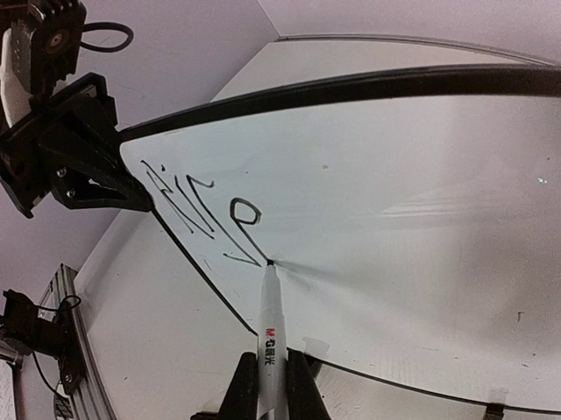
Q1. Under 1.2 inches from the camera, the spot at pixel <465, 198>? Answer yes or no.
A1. no

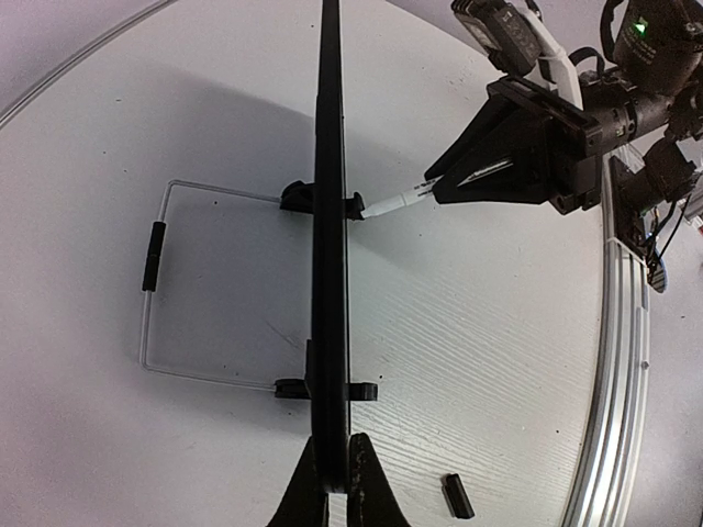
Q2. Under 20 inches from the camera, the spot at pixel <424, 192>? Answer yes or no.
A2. yes

